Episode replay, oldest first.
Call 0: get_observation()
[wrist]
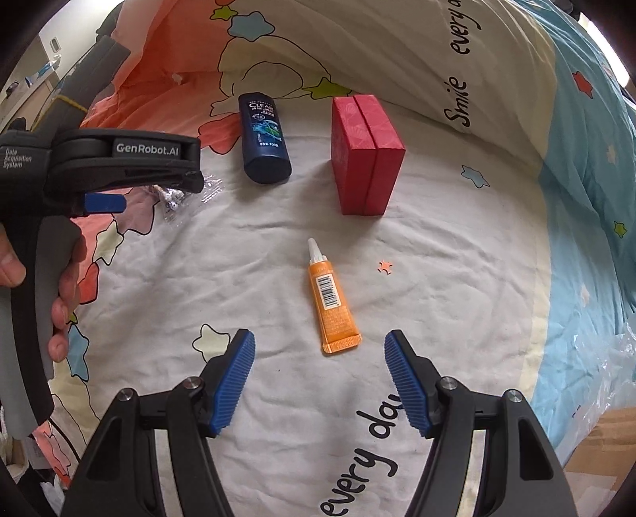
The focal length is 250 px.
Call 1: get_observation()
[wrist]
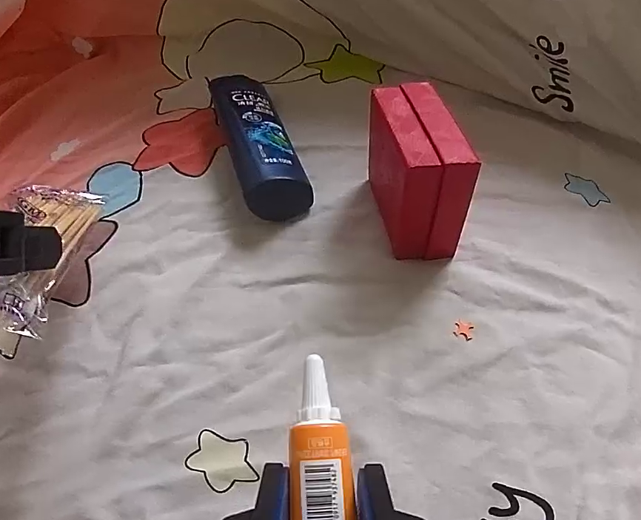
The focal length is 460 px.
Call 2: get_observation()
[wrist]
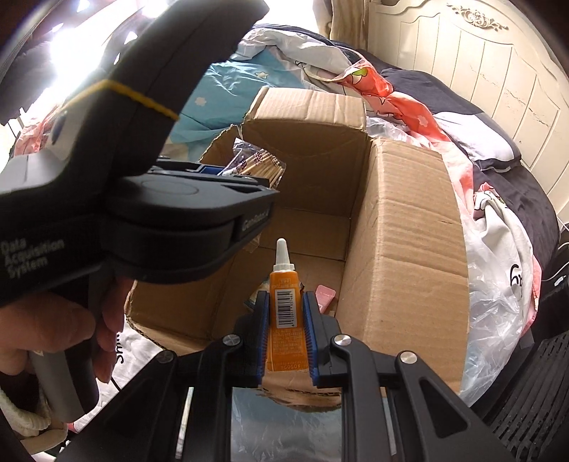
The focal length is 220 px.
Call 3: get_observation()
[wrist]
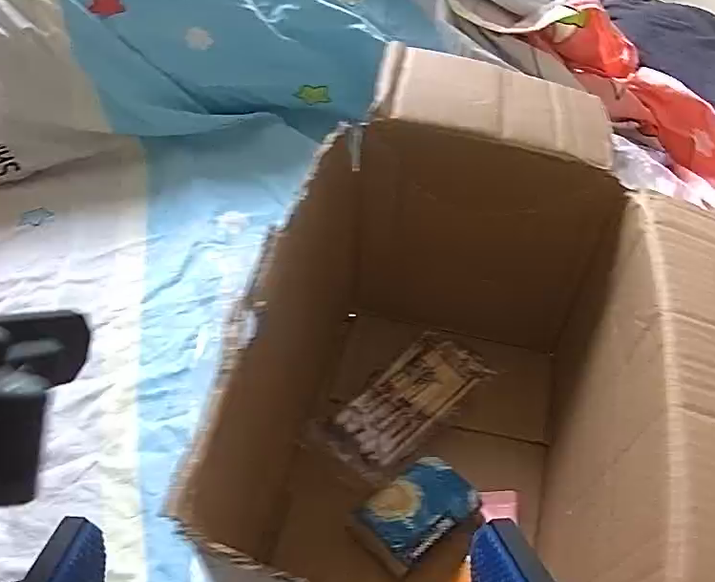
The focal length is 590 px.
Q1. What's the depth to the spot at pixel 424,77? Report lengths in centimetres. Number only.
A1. 34.2

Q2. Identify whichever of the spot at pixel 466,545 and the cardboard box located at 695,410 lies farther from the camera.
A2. spot at pixel 466,545

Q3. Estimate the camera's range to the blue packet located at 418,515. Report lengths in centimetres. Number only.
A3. 29.7

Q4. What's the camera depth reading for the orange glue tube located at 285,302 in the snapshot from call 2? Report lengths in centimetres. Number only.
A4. 11.0

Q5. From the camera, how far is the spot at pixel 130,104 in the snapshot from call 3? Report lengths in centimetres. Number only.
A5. 52.4

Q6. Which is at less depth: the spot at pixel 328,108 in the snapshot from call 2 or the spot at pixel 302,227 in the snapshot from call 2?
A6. spot at pixel 328,108 in the snapshot from call 2

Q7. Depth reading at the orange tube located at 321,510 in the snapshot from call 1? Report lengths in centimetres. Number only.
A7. 9.4

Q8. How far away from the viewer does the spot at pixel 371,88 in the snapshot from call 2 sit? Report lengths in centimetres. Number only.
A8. 44.1

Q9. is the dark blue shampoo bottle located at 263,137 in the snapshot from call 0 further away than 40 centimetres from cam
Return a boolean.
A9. False

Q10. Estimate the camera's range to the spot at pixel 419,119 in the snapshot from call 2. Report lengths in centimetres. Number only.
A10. 41.1

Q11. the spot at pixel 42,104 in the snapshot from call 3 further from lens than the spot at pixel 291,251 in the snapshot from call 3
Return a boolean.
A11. True

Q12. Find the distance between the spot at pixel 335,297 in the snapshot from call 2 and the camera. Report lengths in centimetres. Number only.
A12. 27.5

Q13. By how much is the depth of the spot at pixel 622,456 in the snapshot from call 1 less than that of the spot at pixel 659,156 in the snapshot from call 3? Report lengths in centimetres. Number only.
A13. 40.4

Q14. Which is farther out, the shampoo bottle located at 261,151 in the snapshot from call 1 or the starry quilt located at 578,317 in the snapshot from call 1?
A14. shampoo bottle

